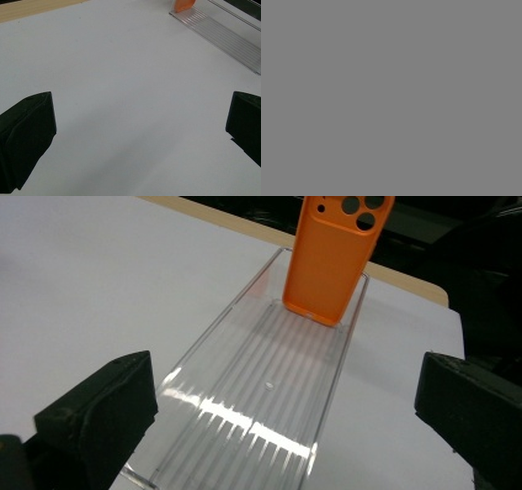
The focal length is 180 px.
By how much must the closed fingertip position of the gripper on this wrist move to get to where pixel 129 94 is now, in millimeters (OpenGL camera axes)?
(-11, 8, -169)

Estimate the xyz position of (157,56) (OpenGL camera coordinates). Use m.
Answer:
(0.053, 0.081, -0.344)

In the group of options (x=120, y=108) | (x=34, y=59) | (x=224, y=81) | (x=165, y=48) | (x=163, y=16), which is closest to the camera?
(x=120, y=108)

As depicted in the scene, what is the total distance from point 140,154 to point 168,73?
158 mm

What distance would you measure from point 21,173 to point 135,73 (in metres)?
0.26

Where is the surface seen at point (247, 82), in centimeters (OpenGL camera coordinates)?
(22.6, 2.9, -34.1)

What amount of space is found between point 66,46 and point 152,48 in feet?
0.53

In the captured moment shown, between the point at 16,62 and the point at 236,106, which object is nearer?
the point at 236,106

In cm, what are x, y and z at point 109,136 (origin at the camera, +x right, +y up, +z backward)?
(-2.8, -5.2, -23.5)

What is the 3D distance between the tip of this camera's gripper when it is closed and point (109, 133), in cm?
14.0

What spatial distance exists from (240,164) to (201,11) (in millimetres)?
398

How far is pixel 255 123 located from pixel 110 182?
0.17 metres

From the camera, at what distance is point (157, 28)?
1.302 ft

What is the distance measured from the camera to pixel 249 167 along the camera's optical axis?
0.24 meters

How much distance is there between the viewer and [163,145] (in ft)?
0.79

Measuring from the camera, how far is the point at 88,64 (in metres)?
0.30

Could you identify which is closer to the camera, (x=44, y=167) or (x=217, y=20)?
(x=44, y=167)

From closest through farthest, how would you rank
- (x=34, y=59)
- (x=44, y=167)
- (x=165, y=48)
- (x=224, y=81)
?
(x=44, y=167)
(x=34, y=59)
(x=224, y=81)
(x=165, y=48)

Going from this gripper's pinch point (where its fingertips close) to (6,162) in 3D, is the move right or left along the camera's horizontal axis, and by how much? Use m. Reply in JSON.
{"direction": "left", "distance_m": 0.051}

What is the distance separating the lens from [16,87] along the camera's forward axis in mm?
254

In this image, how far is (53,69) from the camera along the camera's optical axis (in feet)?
0.93

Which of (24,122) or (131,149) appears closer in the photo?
(24,122)

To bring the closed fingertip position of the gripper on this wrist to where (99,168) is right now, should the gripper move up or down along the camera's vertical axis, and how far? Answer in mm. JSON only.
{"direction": "down", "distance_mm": 82}

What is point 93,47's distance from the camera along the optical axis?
327 mm

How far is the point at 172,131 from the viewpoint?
0.837 ft

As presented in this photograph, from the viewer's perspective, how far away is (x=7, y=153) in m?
0.06

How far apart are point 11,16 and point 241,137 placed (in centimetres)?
45.9
